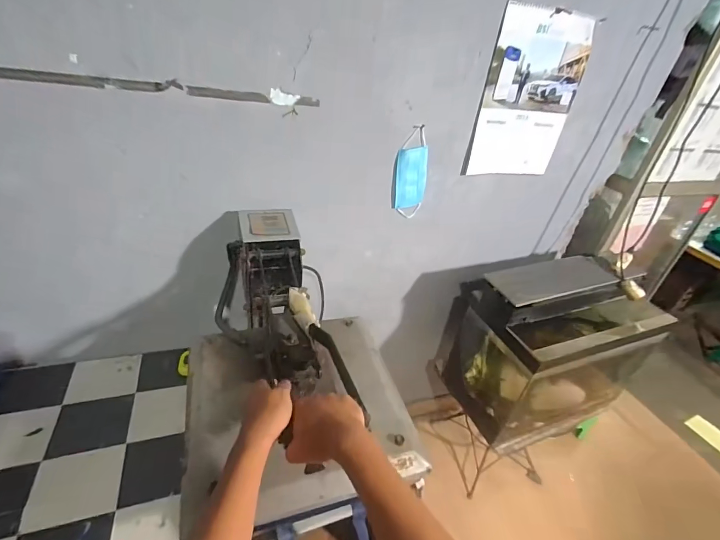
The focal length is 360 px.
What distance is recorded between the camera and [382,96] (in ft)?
2.981

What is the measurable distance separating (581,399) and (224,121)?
4.767 feet

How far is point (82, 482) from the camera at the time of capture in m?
0.676

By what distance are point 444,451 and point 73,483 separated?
57.30 inches

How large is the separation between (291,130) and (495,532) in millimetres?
1751

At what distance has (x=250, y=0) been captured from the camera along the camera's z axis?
0.715m

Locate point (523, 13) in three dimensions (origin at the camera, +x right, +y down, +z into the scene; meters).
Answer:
(0.403, -0.630, 0.891)

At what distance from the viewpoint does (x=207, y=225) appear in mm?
979

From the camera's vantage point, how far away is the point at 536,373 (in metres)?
1.016

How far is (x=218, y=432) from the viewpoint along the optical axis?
599 mm

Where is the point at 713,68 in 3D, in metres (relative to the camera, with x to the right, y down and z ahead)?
(1.077, -0.615, 1.104)

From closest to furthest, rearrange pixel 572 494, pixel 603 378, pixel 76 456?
pixel 76 456
pixel 603 378
pixel 572 494

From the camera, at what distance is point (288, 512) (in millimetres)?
526

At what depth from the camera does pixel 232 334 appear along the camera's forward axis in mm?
763

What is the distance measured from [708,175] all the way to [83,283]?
7.289 ft

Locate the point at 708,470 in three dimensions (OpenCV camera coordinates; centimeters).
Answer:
(174.2, 100.4, 181.1)

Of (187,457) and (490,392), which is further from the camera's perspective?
(490,392)

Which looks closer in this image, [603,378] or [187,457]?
[187,457]

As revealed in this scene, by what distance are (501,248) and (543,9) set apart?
85.7cm

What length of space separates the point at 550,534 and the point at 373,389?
1.442 metres

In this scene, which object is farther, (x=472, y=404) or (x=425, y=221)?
(x=472, y=404)

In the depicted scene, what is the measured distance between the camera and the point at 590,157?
1.271 metres

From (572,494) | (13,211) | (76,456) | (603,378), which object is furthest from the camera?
(572,494)
